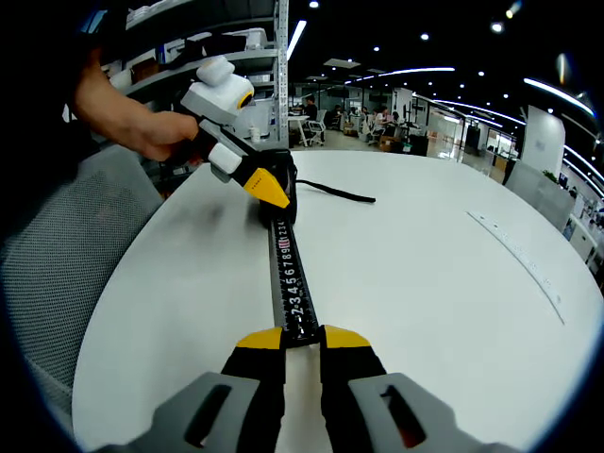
### In terms of depth, which comes first from the camera: the blade at (291, 283) or the surface at (309, 317)?
the surface at (309, 317)

### Depth to the case at (281, 179), please.
21.9 centimeters

### Is the surface at (290, 307) or is the surface at (352, 236) the farther one from the camera?
the surface at (352, 236)

### Tell me which of the surface at (309, 112) and the surface at (356, 266) is more distant from the lens.
the surface at (309, 112)

### Can you measure the blade at (291, 283) to the surface at (309, 112)?
481.1 centimeters

